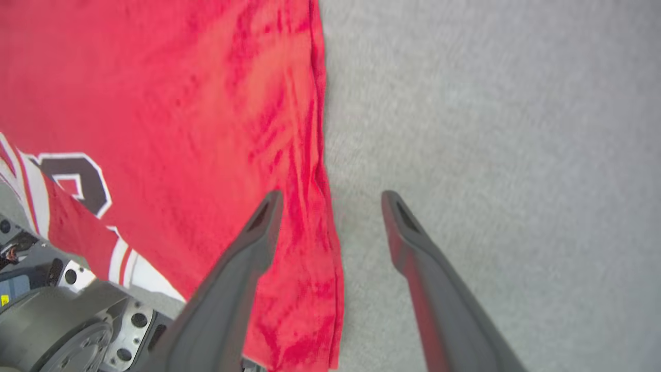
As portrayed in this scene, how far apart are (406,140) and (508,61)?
0.082 metres

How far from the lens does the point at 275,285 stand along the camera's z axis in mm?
166

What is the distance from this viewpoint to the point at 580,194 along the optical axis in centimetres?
15.7

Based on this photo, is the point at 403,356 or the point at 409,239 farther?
the point at 403,356

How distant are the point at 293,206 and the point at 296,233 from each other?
1.7 cm

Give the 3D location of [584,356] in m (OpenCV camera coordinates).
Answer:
(0.179, 0.121, 0.164)

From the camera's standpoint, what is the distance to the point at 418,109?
158 millimetres

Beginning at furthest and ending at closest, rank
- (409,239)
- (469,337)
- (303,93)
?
(303,93) → (409,239) → (469,337)

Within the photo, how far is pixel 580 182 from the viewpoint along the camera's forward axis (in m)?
0.157

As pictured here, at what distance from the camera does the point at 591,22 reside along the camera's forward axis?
15.4 cm

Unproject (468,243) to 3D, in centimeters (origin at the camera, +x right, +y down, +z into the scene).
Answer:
(9.0, 3.8, 16.1)

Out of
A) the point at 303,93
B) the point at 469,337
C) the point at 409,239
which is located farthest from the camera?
the point at 303,93

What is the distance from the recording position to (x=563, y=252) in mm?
159

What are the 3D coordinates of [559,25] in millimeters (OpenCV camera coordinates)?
(149, -103, 154)

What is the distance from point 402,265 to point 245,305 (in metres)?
0.052

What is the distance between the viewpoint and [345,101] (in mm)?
159

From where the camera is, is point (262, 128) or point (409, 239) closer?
point (409, 239)

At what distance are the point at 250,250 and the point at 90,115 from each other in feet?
0.548

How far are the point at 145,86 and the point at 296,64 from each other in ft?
0.316

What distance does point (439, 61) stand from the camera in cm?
15.6

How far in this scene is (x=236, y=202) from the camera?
0.162 meters

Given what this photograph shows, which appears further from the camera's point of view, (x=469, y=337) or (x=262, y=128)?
(x=262, y=128)

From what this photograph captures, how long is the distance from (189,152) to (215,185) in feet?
0.087
